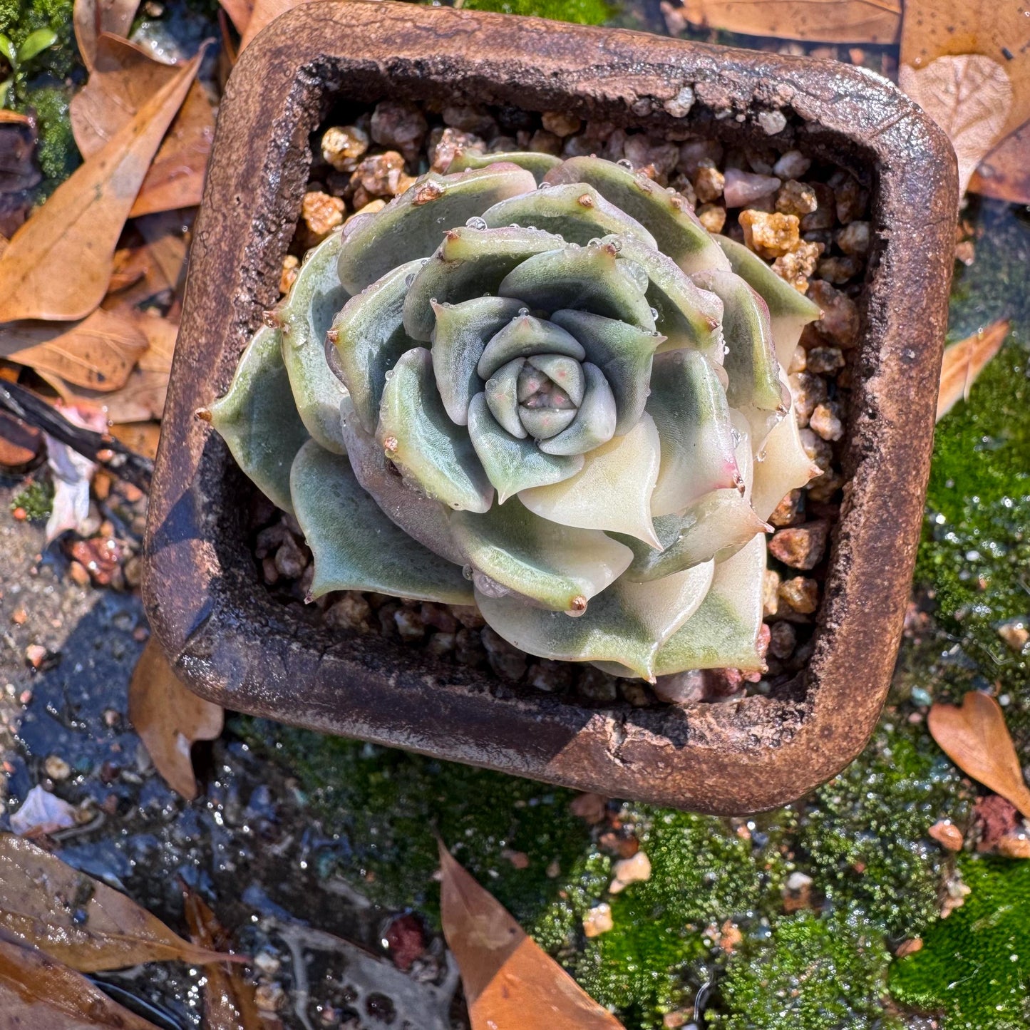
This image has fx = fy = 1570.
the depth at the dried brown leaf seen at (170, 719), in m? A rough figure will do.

0.27

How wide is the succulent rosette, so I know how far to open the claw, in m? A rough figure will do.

0.07

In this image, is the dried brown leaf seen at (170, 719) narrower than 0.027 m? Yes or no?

Yes.

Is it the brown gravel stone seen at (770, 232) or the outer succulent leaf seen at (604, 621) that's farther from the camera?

brown gravel stone

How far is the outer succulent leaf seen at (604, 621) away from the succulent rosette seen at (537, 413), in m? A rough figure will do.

0.03

